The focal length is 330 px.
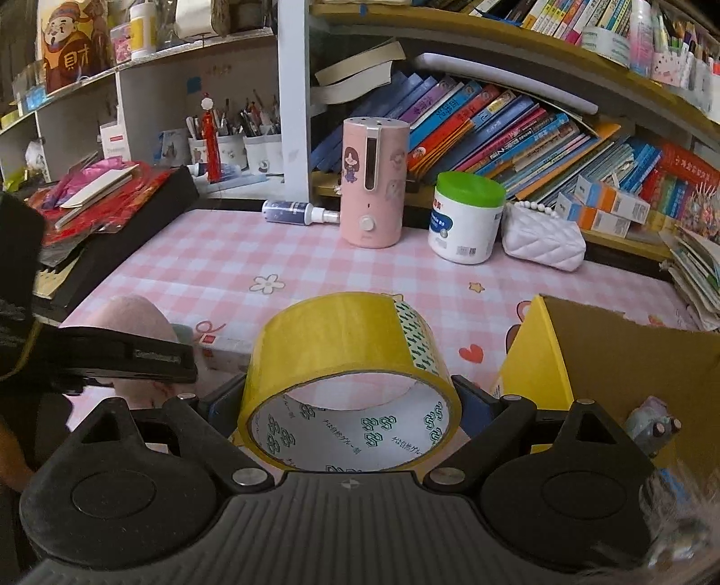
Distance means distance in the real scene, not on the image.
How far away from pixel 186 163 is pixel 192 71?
0.255 metres

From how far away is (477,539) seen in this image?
3.9 cm

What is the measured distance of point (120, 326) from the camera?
0.201 metres

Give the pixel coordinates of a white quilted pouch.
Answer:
(544, 244)

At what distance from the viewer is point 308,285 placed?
14.62 inches

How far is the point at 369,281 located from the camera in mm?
378

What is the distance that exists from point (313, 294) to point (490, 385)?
0.200m

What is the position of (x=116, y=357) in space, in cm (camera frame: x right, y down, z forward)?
(-10.8, 2.7, 12.9)

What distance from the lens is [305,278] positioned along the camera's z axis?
1.253 feet

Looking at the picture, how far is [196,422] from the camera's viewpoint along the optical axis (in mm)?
73

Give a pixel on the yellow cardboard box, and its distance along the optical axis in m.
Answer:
(539,350), 0.159 m

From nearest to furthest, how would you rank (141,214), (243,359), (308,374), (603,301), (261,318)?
(308,374)
(243,359)
(261,318)
(603,301)
(141,214)

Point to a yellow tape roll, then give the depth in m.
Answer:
(350, 359), 0.095 m

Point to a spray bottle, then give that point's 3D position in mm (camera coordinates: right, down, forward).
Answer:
[298,211], at (-70, -125, 467)

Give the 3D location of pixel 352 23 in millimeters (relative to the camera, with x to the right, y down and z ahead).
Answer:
(7, -419, 385)

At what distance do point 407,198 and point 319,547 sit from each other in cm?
49.4

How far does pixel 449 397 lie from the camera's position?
0.339 feet

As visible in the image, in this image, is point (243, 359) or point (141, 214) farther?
point (141, 214)

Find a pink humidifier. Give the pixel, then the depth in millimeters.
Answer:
[374,190], 384 millimeters

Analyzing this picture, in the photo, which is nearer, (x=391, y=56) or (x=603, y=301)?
(x=603, y=301)

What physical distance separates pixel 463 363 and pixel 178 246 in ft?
1.322

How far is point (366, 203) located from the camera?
0.398m

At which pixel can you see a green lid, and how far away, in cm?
[471, 190], 36.4 cm
